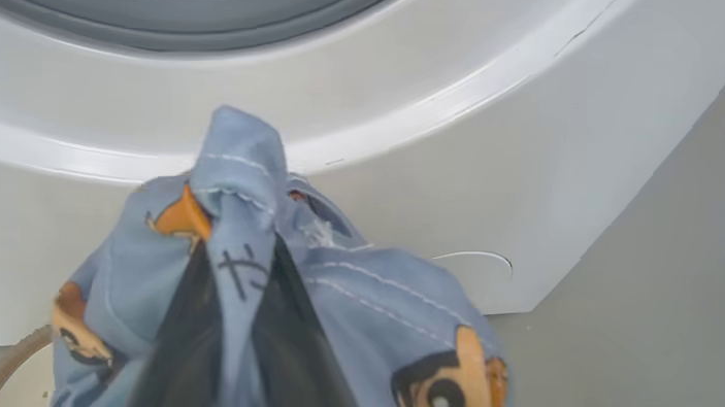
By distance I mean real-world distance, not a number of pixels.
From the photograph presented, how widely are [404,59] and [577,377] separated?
13.42 inches

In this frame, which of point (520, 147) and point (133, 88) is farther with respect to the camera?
point (520, 147)

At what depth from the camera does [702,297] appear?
1.802 feet

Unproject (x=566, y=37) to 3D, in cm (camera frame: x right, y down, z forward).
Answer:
(9.5, -7.8, 25.2)

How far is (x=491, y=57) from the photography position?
26.2 cm

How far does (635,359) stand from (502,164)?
0.279m

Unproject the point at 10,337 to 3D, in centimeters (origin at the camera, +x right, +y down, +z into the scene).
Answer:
(-27.0, 10.8, 34.9)

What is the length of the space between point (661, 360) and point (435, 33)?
395 mm

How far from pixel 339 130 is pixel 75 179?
14.3 centimetres

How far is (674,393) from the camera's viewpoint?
47.8 cm

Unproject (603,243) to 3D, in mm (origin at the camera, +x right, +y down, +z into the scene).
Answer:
(239, 39, 570)

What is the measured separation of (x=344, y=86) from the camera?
0.257 metres

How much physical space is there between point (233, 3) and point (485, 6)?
0.116 meters

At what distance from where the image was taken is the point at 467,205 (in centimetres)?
34.1

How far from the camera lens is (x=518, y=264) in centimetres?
42.5

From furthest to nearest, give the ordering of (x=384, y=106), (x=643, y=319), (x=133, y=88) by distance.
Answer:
(x=643, y=319) → (x=384, y=106) → (x=133, y=88)

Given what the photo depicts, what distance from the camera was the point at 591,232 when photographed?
40.4 cm

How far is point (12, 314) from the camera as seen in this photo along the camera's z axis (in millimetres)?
324

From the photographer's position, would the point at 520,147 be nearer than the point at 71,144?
No

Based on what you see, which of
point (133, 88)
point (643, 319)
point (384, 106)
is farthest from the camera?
point (643, 319)

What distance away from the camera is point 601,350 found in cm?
49.1

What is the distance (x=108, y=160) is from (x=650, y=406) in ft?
1.514
